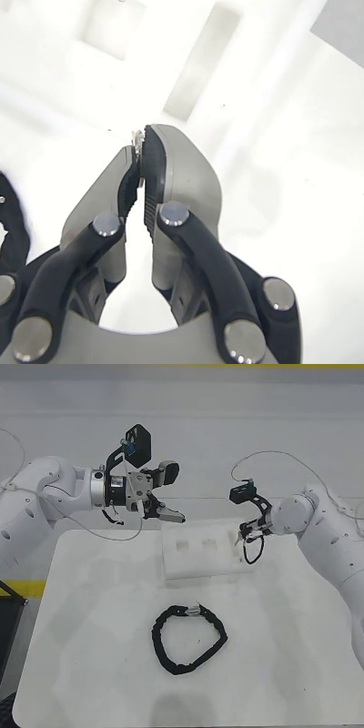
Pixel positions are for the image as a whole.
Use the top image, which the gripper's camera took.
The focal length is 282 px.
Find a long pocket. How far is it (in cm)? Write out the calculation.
Location: (203, 63)
Edges: (174, 116), (229, 8)
Apparent size = √((229 − 174)² + (116 − 8)²) = 121 px
Physical size ≈ 9.6 cm
Depth = focal length × physical size ÷ apparent size = 282 × 9.6 ÷ 121 = 22.4 cm
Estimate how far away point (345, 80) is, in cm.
24.2
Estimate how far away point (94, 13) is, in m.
0.23
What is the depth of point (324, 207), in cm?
27.8
